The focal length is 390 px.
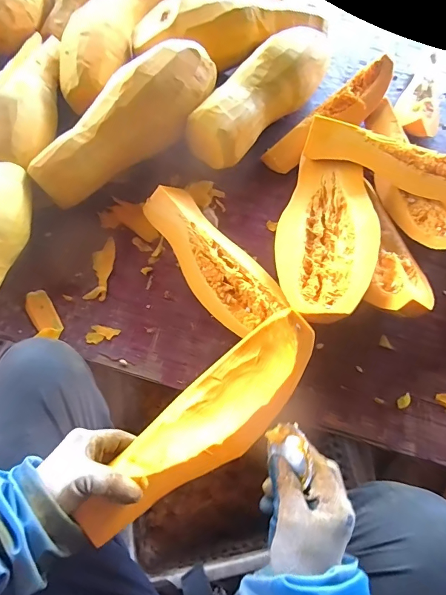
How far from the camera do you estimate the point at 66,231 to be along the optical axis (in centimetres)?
65.1

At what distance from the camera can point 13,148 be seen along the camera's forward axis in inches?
24.43

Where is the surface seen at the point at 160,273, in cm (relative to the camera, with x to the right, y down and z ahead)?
(-10.0, -3.9, 63.0)

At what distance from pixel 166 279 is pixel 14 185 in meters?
0.263

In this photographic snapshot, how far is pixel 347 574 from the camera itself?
331mm

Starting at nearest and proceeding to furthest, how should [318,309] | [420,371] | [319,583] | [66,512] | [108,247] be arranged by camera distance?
[319,583]
[66,512]
[318,309]
[420,371]
[108,247]

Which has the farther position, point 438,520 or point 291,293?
point 291,293

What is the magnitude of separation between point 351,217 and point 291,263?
131 mm

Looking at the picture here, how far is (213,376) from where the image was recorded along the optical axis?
488 mm

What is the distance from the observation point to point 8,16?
0.722 metres

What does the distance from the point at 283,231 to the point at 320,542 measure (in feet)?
1.363

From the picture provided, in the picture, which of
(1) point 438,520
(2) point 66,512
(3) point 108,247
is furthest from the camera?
(3) point 108,247

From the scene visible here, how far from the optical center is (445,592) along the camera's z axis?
14.55 inches

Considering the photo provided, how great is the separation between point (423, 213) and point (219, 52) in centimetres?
47.2

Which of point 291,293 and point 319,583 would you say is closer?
point 319,583

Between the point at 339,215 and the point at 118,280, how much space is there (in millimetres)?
368

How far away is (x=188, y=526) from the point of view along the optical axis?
682mm

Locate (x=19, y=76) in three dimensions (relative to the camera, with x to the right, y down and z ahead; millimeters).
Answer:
(-338, -367, 647)

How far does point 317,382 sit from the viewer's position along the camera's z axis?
1.867ft

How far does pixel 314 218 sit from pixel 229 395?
0.318 metres

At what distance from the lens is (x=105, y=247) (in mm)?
641

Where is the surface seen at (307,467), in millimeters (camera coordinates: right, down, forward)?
(84, 168, 386)

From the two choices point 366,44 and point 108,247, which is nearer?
point 108,247
